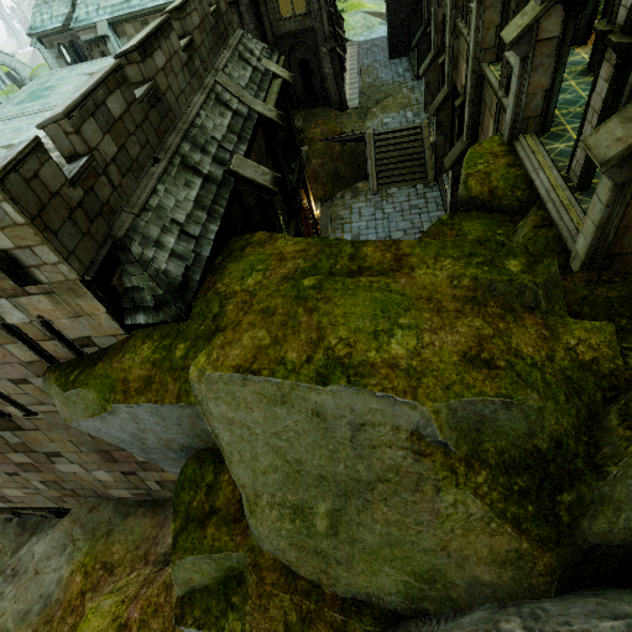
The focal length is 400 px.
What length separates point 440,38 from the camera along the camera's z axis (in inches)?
1001

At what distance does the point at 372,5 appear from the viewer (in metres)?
48.3

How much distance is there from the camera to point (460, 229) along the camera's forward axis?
10972 mm

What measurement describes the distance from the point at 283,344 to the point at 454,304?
231cm

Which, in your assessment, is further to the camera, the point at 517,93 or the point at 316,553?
the point at 517,93

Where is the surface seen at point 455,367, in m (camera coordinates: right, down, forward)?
(1.61, 0.60, 4.55)

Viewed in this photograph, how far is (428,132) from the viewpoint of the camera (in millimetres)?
27196

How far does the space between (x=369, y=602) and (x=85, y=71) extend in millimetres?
20855

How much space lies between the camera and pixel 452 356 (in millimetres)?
4658

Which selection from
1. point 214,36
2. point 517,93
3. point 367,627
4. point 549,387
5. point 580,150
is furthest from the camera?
point 214,36

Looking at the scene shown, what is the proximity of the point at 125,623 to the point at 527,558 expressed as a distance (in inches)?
375

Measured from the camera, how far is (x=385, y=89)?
107 feet

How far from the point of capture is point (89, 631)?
947 cm

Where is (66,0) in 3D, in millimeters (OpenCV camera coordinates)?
(-17675, -22307, 28215)

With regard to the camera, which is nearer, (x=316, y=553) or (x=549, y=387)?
(x=549, y=387)

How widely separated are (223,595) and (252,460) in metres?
2.49

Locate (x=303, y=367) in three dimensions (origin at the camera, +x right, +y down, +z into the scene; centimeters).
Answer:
(-15, 65, 493)

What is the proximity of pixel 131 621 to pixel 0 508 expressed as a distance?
12699 mm

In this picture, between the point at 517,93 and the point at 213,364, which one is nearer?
the point at 213,364

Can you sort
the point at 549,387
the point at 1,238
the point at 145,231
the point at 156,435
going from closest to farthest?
the point at 549,387 → the point at 1,238 → the point at 156,435 → the point at 145,231

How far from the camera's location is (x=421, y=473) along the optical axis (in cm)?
447

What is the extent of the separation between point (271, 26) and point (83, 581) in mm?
33138

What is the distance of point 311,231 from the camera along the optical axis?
71.7ft
